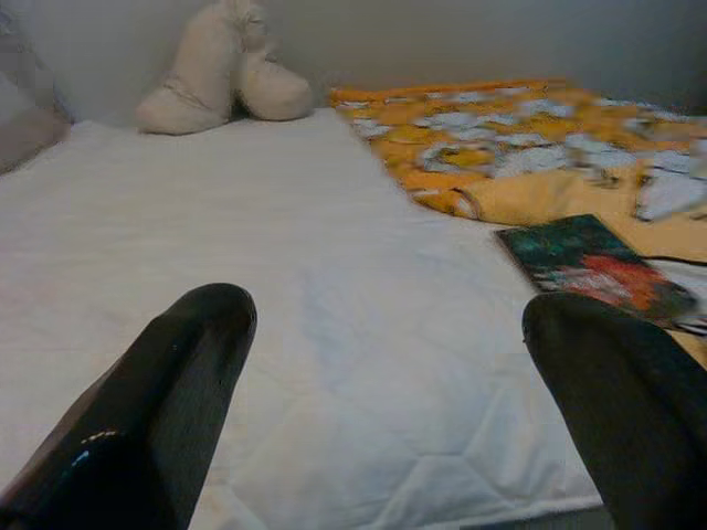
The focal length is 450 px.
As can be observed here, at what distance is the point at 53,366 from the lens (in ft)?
1.367

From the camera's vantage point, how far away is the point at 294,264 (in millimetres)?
569

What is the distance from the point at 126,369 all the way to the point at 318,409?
33.2cm

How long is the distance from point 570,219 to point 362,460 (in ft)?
1.362

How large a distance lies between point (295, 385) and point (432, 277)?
0.704 ft

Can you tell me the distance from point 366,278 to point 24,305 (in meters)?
0.382

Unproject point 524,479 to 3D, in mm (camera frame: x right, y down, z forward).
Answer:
(132, 171, 358)

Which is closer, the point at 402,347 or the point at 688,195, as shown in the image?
the point at 402,347

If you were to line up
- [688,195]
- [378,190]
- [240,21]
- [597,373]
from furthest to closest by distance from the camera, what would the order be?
[240,21]
[378,190]
[688,195]
[597,373]

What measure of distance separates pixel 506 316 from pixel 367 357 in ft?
0.500

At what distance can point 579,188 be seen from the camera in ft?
2.087

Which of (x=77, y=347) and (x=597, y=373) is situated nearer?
(x=597, y=373)

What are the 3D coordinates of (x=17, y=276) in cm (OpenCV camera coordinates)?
(-41.8, 1.4, 54.9)

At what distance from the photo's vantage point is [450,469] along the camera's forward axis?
0.360 m

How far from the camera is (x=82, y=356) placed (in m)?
0.428

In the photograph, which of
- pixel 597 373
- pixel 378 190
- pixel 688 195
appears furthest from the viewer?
pixel 378 190

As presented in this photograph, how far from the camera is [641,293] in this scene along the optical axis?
1.509 ft

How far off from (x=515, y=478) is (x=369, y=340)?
17.2cm

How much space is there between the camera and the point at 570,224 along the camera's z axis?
576 mm

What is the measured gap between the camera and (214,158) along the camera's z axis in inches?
36.80

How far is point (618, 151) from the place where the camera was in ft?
2.759

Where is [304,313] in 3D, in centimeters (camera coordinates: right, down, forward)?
(-5.8, 5.1, 48.4)

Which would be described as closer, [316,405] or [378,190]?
[316,405]
